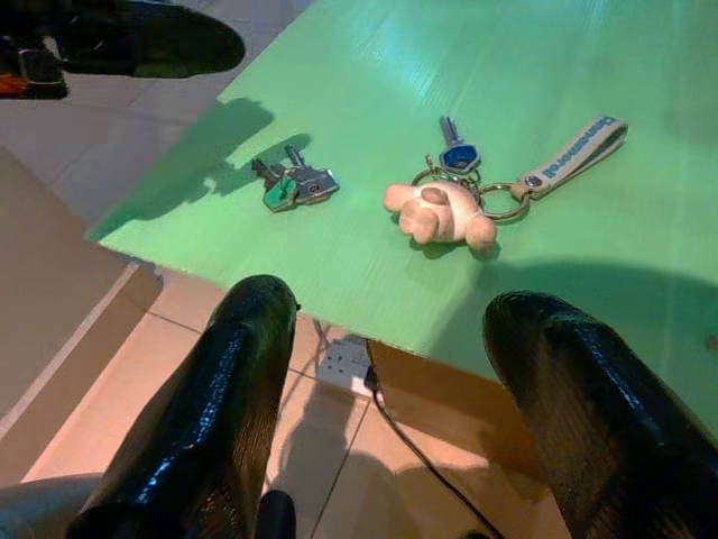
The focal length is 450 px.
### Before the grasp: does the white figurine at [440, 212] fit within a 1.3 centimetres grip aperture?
no

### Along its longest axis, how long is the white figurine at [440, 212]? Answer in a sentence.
Judging from the image, the white figurine at [440, 212] is about 4.9 centimetres long.

